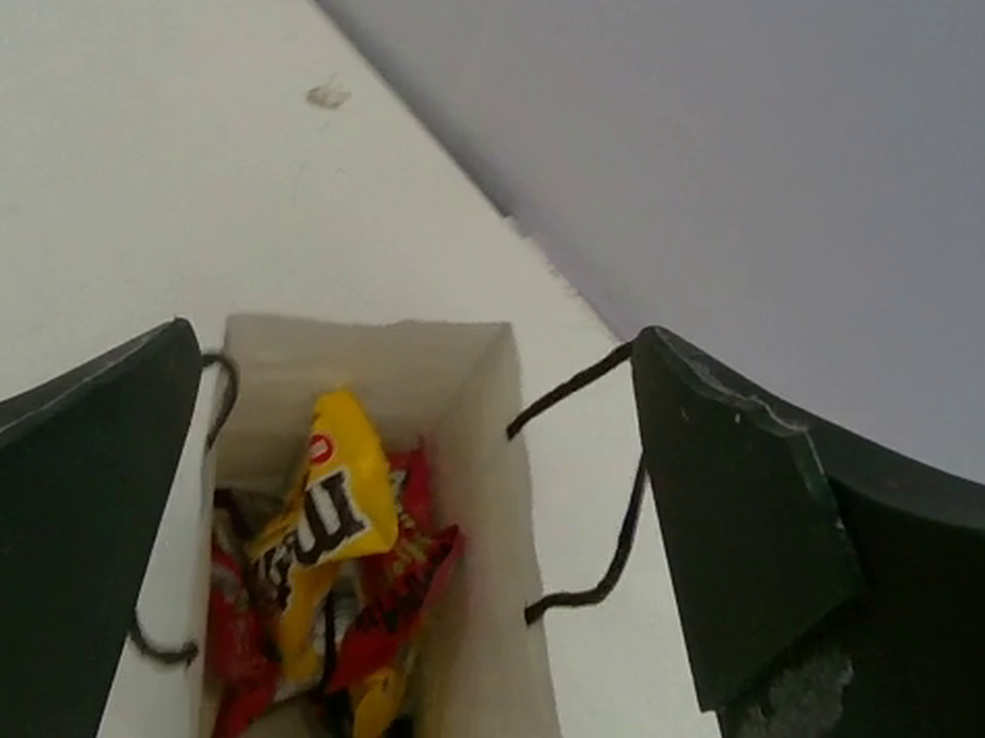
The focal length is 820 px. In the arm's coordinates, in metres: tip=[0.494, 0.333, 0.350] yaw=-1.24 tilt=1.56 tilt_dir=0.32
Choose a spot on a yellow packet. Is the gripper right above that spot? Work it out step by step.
Yellow packet: at (339, 517)
Going straight down, the gripper lands at: (279, 646)
Offset right in the image ~ 0.011 m
Offset up in the image ~ 0.030 m
Image right, in the arm's axes = (cos(yaw), sin(yaw)) = (cos(-1.24), sin(-1.24)) = (0.325, -0.946)
Image up, in the arm's axes = (-sin(yaw), cos(yaw)) = (0.946, 0.325)
Move = offset right * image right + offset up * image up = 0.011 * (0.325, -0.946) + 0.030 * (0.946, 0.325) = (0.032, -0.001) m
New position = tip + move = (0.494, 0.333) + (0.032, -0.001) = (0.526, 0.332) m
Length of the move = sqrt(0.032**2 + (-0.001)**2) = 0.032 m
Lined up (within 0.02 m)? 0.032 >= 0.02, so no
